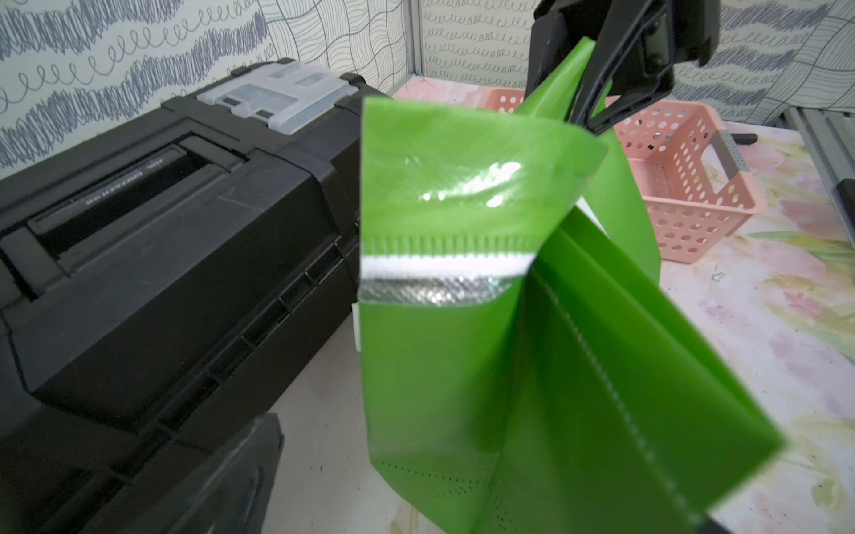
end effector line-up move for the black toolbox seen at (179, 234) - Left by 136 mm and up by 24 mm
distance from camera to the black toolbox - 168 mm
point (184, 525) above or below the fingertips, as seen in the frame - Below
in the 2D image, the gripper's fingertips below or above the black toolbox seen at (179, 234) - Below
